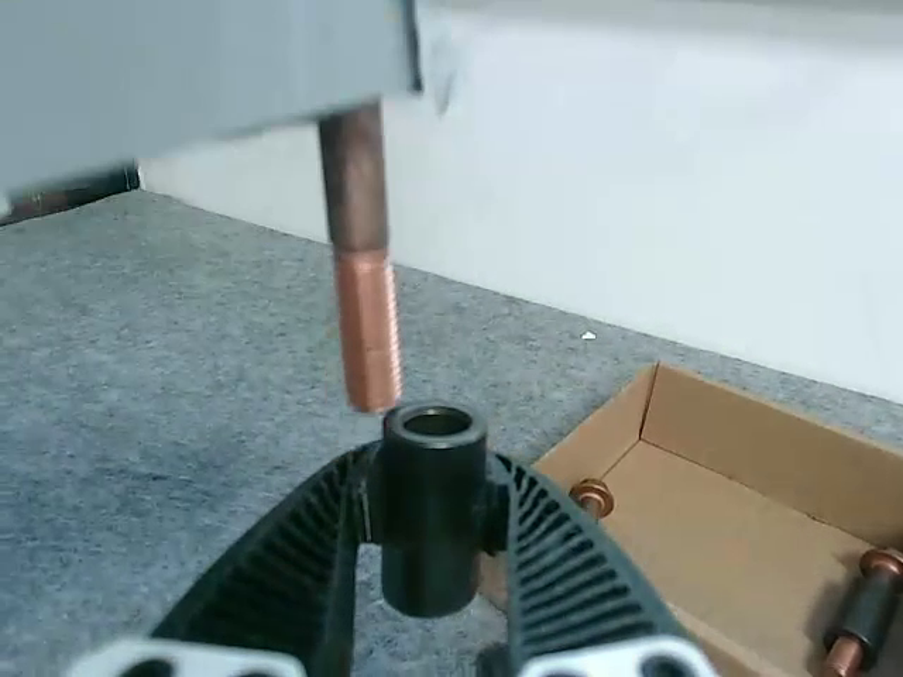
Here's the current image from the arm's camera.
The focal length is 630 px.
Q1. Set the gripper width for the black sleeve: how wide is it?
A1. 2.2 centimeters

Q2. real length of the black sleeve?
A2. 3.9 centimeters

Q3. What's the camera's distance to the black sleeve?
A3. 11.1 centimeters

